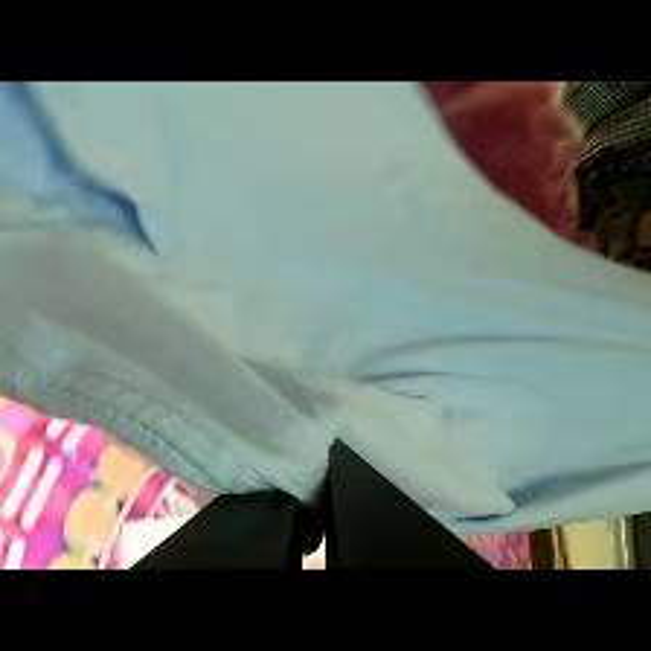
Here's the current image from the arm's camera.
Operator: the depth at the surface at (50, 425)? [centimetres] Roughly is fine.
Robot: 39cm
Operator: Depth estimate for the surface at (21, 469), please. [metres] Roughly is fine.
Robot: 0.38m
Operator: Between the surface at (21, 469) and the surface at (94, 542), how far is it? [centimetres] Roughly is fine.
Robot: 7cm
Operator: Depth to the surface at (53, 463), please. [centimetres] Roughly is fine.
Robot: 39cm
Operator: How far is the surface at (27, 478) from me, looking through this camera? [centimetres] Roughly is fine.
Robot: 38cm
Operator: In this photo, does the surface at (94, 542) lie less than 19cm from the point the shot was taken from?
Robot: no
